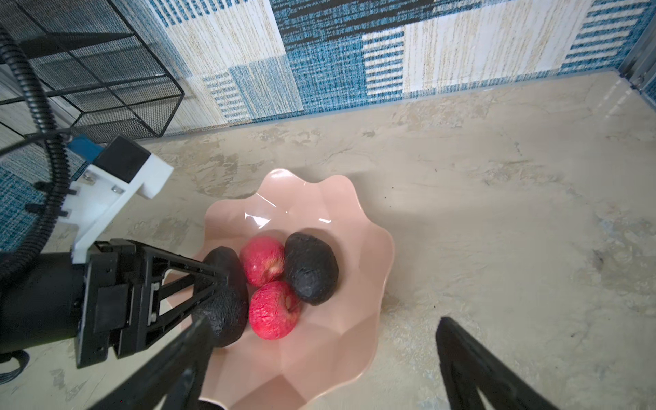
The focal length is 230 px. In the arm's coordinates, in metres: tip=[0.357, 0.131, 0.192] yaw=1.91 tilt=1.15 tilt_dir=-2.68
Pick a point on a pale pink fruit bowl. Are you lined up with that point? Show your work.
Pale pink fruit bowl: pixel (260, 373)
Going straight down, the gripper lands at: (358, 362)
Gap right in the image ≈ -0.102 m
Gap up in the image ≈ -0.002 m
Image right, in the arm's axes = (cos(yaw), sin(yaw)) = (cos(1.91), sin(1.91)) = (-0.333, 0.943)
Image up, in the arm's axes = (-sin(yaw), cos(yaw)) = (-0.943, -0.333)
Move = gap right × image right + gap up × image up = -0.102 × (-0.333, 0.943) + (-0.002) × (-0.943, -0.333) = (0.036, -0.096) m
Target = tip + move = (0.357, 0.131) + (0.036, -0.096) = (0.393, 0.035) m
Length of the move = √(0.036² + (-0.096)²) = 0.103 m
Lined up (within 0.02 m)? 0.103 ≥ 0.02, so no
